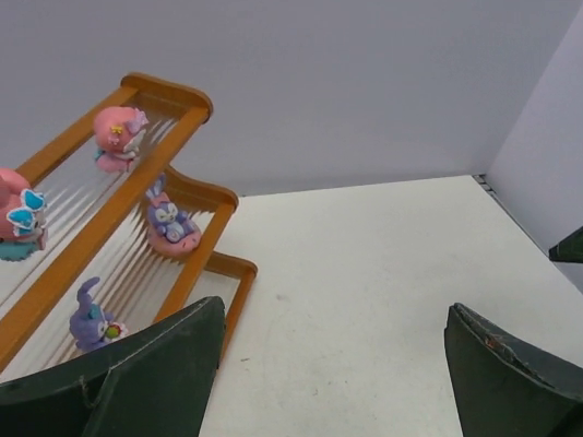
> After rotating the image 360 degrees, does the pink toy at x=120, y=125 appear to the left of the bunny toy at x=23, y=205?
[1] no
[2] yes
1
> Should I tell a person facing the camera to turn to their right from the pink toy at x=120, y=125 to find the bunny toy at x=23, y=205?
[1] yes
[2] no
1
